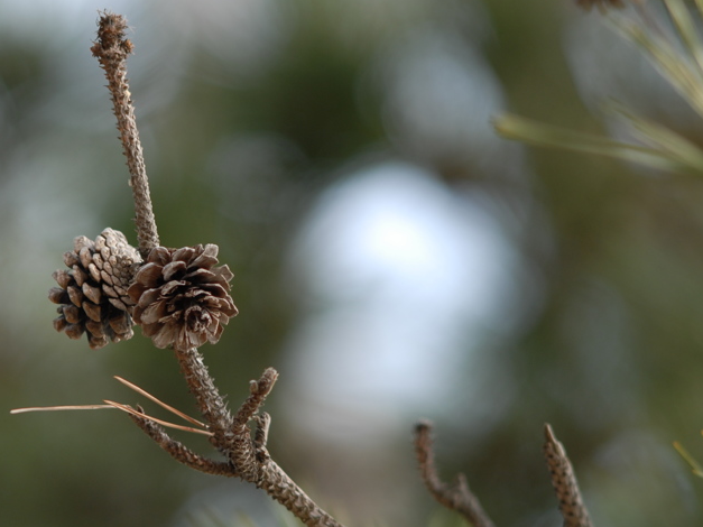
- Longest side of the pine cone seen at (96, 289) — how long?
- 0.043 metres
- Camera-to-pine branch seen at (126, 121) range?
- 0.387 metres
